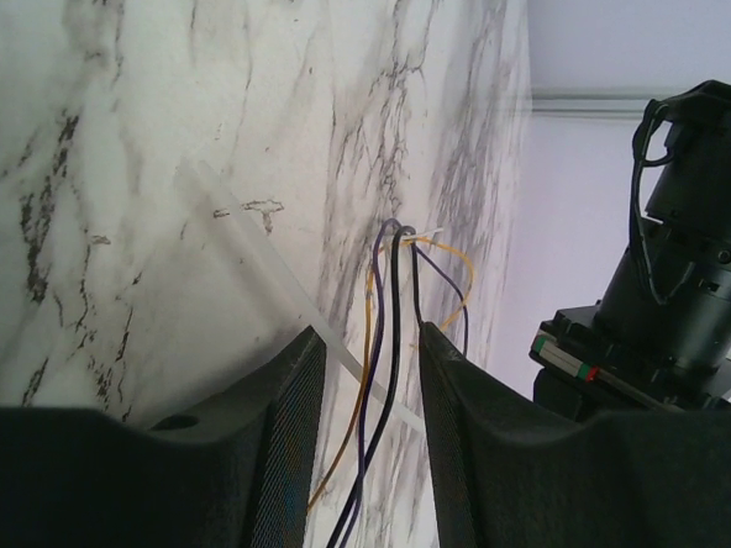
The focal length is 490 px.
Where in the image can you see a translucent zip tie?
(261,242)

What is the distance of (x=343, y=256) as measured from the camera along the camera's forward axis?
179mm

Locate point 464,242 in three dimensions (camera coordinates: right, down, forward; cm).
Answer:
(7.8, -2.5, 38.0)

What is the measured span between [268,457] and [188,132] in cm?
6.7

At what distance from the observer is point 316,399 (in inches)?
5.07

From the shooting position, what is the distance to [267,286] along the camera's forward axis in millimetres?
136

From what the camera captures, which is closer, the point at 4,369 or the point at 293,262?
the point at 4,369

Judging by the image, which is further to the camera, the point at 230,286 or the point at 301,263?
the point at 301,263

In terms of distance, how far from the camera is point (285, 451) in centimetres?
9.0

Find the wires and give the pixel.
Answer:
[384,386]

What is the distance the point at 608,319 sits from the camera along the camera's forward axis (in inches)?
8.85

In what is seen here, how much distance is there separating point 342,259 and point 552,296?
581 mm

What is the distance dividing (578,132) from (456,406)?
29.89 inches

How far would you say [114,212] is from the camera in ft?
0.290

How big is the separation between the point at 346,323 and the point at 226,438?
5.02 inches

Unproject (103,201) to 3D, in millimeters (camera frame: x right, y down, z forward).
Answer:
(-46, -13, 86)

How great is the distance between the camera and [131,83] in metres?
0.088

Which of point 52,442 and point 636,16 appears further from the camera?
point 636,16

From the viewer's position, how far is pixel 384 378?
23.4 centimetres
